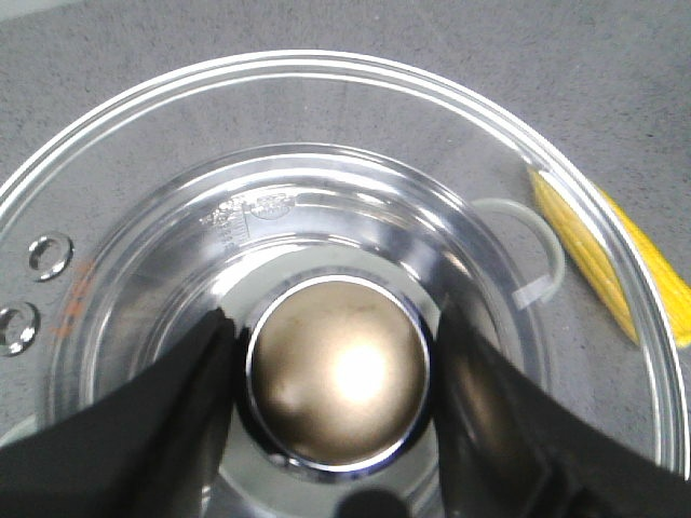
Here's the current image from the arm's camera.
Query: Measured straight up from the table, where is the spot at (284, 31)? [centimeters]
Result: 0.0 cm.
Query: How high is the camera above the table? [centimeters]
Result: 38.0 cm.
